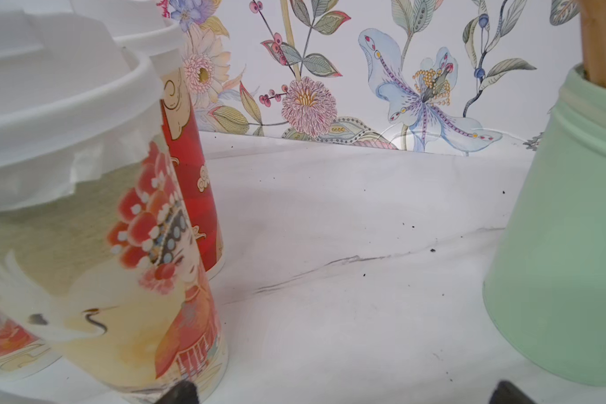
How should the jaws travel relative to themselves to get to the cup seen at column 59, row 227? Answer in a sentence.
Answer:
The fingertips need to go 8.1 cm left, 5.1 cm up and 1.3 cm forward.
